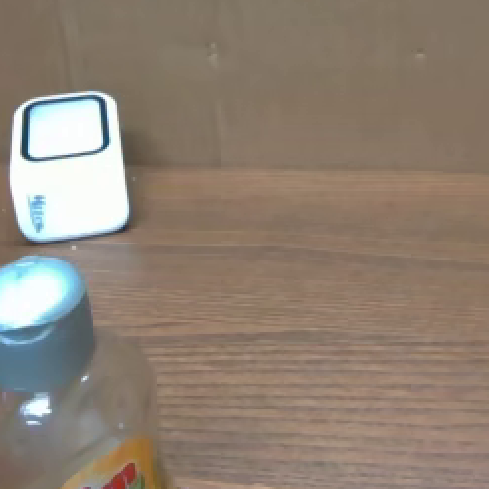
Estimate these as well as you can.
Input: If someone denied that the white barcode scanner at <70, 193> is nearer the camera than the bottle at <70, 488>, would they be wrong or right?
A. wrong B. right
Output: B
Input: Would the white barcode scanner at <70, 193> need a longer hook than the bottle at <70, 488> to pull it in to the camera?
A. yes B. no
Output: A
